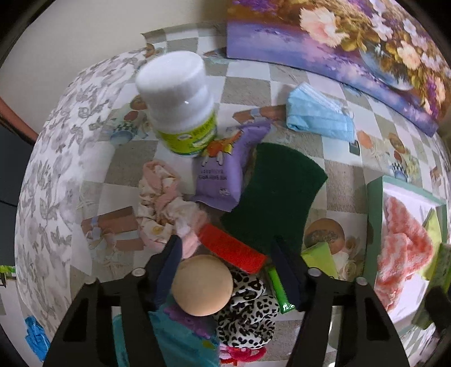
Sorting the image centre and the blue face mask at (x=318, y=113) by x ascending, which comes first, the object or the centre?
The centre
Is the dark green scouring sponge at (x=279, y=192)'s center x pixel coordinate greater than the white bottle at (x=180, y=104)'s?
Yes
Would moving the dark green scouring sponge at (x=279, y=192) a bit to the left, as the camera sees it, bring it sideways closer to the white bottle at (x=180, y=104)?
Yes
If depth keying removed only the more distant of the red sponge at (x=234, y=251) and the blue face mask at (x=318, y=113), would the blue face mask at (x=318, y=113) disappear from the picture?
Yes
